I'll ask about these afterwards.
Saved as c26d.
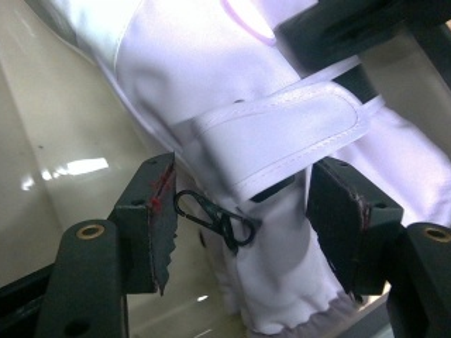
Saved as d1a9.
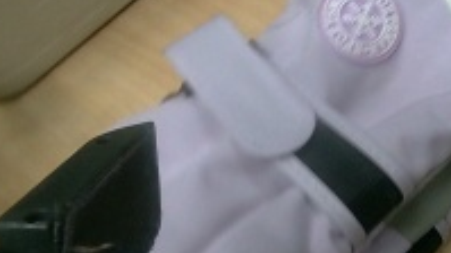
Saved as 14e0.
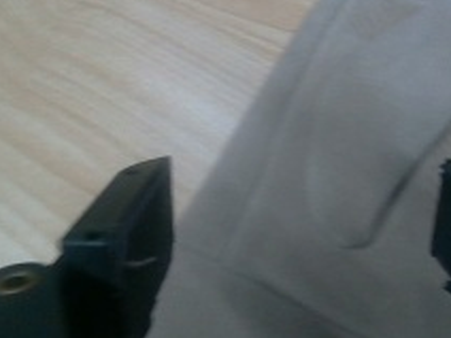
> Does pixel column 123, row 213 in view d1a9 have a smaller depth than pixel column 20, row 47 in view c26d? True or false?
True
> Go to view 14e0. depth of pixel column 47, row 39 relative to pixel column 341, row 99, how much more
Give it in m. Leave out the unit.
0.031
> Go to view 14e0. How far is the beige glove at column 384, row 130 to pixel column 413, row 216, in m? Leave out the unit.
0.030
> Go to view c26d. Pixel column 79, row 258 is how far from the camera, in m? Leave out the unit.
0.062
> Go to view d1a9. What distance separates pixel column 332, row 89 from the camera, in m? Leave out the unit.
0.155
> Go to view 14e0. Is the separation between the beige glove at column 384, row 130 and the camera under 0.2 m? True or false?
True
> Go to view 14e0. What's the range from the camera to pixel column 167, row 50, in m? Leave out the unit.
0.178
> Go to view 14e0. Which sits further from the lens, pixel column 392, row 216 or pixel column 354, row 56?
pixel column 354, row 56
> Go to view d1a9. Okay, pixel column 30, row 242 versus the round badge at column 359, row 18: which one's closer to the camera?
pixel column 30, row 242
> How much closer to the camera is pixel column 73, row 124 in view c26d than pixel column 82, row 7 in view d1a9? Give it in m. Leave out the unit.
0.125
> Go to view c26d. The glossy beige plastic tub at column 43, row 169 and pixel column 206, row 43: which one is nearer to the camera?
pixel column 206, row 43
